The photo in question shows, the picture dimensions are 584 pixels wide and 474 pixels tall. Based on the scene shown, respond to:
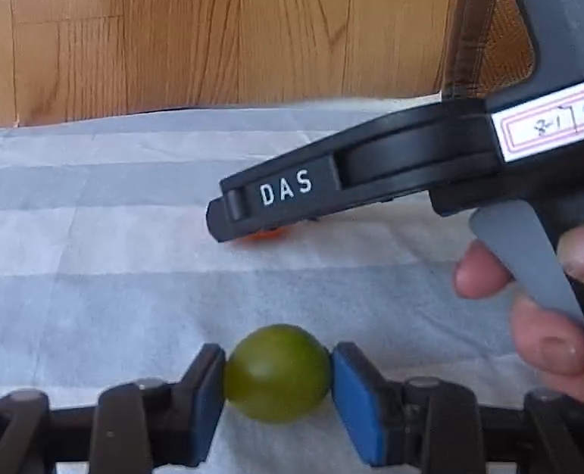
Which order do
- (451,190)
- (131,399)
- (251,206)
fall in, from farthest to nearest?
1. (251,206)
2. (451,190)
3. (131,399)

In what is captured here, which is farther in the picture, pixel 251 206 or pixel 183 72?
pixel 183 72

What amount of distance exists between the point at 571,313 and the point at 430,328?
0.07 metres

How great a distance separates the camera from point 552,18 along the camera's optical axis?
12.4 centimetres

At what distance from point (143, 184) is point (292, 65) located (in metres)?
0.20

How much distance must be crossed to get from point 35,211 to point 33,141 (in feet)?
0.39

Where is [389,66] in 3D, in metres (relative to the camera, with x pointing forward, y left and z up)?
(0.469, -0.085, 0.147)

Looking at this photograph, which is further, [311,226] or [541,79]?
[311,226]

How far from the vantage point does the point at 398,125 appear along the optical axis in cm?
13.5

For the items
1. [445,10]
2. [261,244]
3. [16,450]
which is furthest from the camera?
[445,10]

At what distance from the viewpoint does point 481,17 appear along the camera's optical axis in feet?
1.47

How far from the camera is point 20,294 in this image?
21.0cm

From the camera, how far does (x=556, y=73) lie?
0.12m

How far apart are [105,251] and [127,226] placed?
0.073ft

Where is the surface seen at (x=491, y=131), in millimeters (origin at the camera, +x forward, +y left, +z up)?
(132, -49, 26)

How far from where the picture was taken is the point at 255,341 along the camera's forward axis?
149mm

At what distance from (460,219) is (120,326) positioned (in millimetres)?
182

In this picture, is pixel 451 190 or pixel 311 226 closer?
pixel 451 190

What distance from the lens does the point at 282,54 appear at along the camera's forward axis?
443 mm

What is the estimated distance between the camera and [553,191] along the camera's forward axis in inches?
5.61

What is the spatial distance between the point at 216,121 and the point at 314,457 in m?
0.31

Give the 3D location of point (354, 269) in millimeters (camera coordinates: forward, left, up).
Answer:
(243, -27, -14)

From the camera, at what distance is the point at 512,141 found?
0.424 ft
